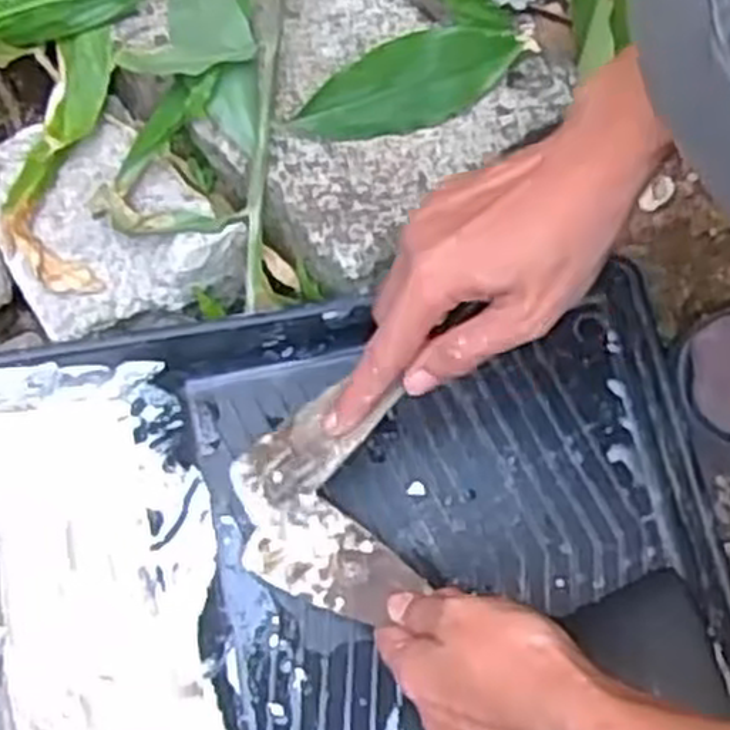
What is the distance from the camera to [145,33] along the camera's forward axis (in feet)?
1.97

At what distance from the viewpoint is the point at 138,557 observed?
0.54m

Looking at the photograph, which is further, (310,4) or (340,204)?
(310,4)

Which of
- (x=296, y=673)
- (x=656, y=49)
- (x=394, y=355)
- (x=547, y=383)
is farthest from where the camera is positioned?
(x=547, y=383)

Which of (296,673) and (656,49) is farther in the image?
(296,673)

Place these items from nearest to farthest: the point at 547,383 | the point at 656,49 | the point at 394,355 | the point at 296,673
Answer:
the point at 656,49
the point at 394,355
the point at 296,673
the point at 547,383

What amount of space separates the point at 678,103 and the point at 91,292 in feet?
1.22

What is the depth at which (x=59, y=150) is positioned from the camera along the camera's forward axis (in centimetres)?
58.4

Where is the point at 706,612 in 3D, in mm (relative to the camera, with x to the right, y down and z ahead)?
(166, 121, 519)

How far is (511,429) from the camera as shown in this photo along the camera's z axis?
0.55 meters

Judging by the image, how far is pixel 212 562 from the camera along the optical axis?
1.715 feet

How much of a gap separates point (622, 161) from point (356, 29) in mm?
243

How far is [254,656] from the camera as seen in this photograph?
1.666 ft

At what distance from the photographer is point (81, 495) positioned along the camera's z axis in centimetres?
55.4

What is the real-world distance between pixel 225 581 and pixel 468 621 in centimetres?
14.3

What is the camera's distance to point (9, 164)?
0.61 m

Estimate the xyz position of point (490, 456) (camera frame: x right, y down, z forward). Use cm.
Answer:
(6.4, 4.7, 54.5)

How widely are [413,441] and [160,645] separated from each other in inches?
6.47

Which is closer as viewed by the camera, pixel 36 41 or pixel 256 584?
pixel 256 584

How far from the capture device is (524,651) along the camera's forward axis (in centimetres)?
40.8

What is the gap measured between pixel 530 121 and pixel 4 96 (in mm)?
346

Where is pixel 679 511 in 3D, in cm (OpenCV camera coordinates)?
(15.5, 7.3, 52.8)

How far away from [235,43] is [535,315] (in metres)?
0.25
